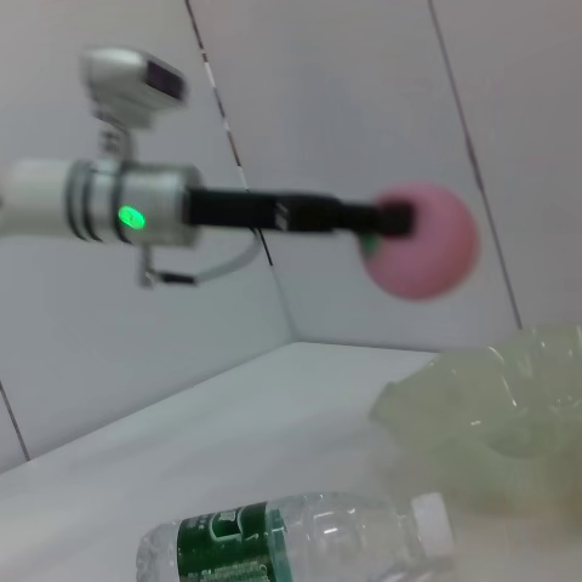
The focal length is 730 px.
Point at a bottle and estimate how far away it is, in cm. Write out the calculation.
Pixel: (311, 536)
Edge pixels: (144, 537), (451, 537)
Apparent size = 451 − 144 = 307 px
True size ≈ 17.4 cm
Distance from the camera = focal length × true size ÷ apparent size = 730 × 17.4 ÷ 307 = 41.4 cm
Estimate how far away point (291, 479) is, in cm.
60.8
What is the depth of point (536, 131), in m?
0.599
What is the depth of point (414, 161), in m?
0.731
